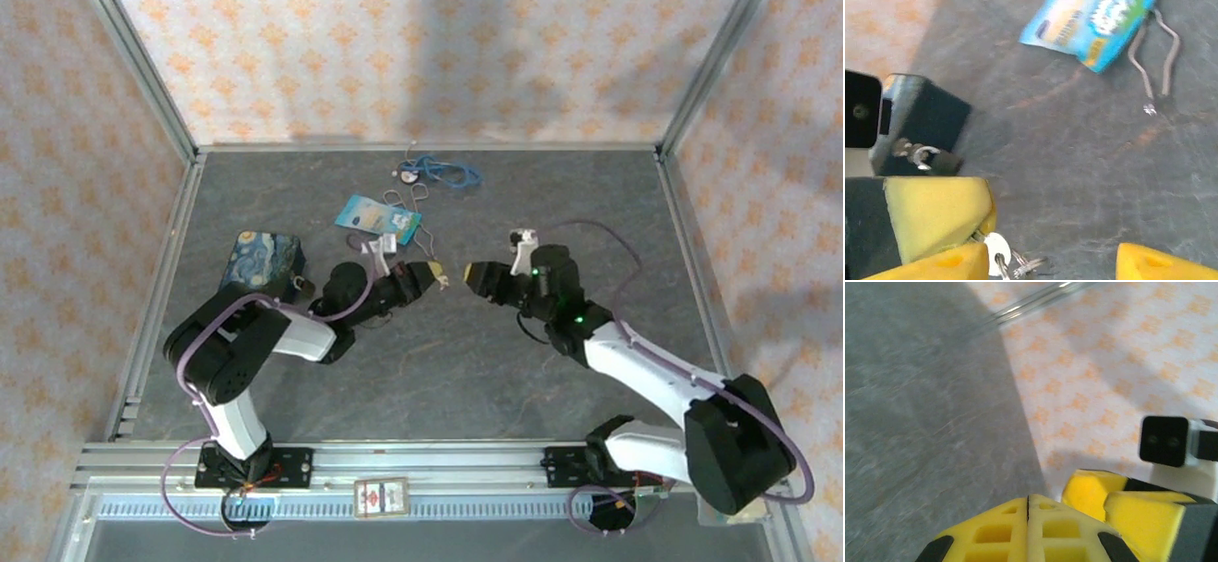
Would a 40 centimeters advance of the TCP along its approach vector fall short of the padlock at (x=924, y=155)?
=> Nope.
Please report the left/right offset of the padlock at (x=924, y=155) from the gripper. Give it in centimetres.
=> Left: 15.1 centimeters.
